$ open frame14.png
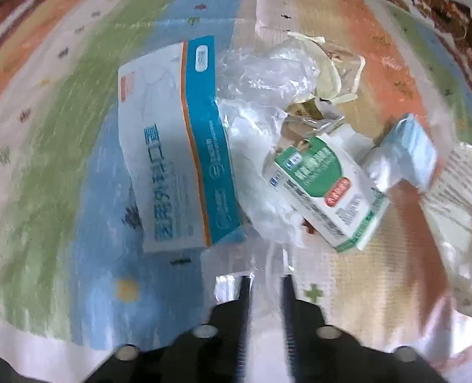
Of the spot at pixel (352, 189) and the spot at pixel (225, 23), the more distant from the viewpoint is the spot at pixel (225, 23).
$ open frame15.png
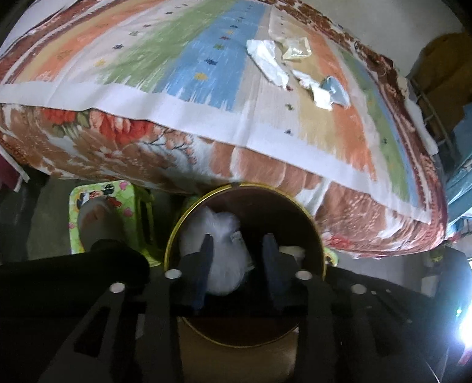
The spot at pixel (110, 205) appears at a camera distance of 40.2 cm.
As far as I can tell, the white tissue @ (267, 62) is 28.9 cm from the camera.
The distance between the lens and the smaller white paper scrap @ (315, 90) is 30.5 cm.
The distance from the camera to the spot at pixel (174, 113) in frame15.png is 21.4 cm.
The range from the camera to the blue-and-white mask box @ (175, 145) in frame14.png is 19.0 cm.
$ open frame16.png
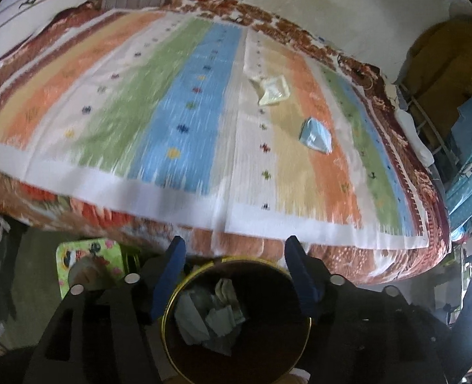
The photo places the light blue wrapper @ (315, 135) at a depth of 37.7 cm.
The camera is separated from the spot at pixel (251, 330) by 38.1 cm.
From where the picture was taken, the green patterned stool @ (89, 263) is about 38.1 cm away.
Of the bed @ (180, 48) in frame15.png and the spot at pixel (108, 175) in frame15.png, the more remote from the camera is the spot at pixel (108, 175) in frame15.png.
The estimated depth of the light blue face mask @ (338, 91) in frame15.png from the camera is 31.7 cm.
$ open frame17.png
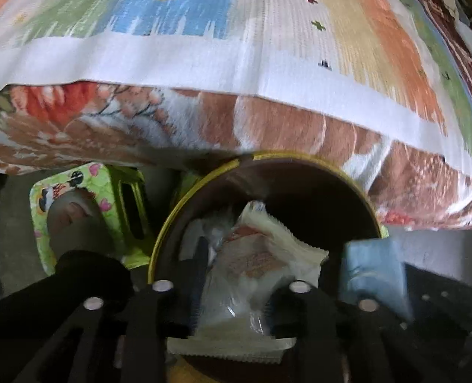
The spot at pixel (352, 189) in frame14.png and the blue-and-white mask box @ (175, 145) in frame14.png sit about 14.8 cm from each other.
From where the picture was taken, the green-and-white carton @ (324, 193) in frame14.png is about 18.8 cm away.
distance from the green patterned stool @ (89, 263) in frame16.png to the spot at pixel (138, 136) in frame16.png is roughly 35.6 cm
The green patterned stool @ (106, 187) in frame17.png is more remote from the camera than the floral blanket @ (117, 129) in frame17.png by 23.2 cm.
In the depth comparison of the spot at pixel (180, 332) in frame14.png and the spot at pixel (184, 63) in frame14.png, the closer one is the spot at pixel (180, 332) in frame14.png.
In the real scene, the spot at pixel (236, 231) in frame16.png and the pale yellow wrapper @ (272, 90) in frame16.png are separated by 31.4 cm, point to point.
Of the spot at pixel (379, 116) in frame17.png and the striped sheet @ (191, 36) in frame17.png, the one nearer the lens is the striped sheet @ (191, 36) in frame17.png.
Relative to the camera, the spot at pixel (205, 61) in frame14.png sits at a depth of 18.5 cm.
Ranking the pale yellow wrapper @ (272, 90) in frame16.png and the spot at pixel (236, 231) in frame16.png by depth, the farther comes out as the pale yellow wrapper @ (272, 90) in frame16.png.
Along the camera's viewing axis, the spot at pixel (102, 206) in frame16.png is 22.1 cm out.
